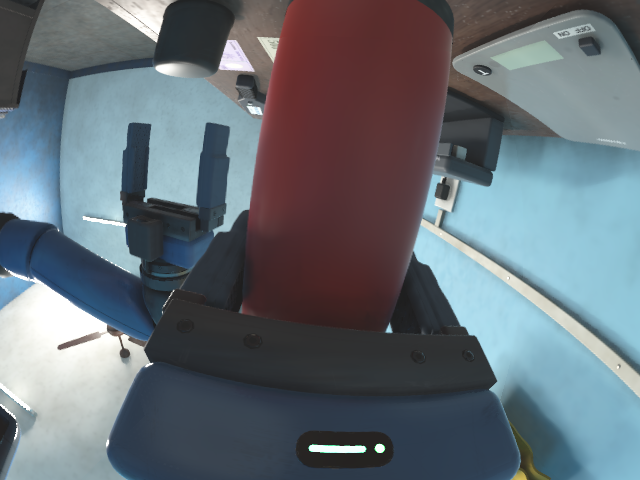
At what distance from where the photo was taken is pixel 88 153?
7.355 feet

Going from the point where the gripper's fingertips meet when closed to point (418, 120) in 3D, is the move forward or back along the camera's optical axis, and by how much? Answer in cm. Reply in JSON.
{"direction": "back", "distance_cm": 8.0}

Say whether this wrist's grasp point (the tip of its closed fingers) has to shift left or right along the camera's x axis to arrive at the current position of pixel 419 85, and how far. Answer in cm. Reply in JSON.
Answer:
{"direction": "right", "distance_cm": 3.0}

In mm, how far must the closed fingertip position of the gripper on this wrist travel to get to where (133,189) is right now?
218

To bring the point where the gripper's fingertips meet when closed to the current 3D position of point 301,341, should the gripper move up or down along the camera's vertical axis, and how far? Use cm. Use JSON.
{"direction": "down", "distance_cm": 2.3}

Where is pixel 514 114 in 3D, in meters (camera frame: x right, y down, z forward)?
(0.279, -0.180, 0.268)

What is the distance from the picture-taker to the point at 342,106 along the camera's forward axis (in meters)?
0.07

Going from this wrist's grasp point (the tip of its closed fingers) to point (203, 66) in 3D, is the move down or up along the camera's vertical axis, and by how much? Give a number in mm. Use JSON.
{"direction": "up", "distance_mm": 158}

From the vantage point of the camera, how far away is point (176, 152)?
95.86 inches

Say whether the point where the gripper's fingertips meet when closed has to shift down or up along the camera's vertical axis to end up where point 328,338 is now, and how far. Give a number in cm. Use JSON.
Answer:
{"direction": "down", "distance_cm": 2.3}

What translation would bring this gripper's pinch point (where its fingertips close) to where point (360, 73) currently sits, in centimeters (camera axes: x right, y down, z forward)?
(1.0, -5.1, -8.8)

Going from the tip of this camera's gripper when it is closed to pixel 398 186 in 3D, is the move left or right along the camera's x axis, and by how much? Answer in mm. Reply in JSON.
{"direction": "right", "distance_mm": 23}

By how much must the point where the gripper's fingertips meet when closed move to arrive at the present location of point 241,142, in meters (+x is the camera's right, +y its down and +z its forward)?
(-0.820, -1.019, 2.339)

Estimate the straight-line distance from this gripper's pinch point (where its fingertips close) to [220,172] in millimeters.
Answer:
123

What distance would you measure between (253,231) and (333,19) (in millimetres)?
81

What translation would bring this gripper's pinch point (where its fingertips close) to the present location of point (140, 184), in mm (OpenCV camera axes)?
(-199, -63, 80)

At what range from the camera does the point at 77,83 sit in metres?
1.88

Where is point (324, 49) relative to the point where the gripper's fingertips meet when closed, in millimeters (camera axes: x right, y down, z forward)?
(0, -61, -88)

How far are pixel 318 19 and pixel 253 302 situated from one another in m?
0.11

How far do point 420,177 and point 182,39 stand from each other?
22.5 centimetres
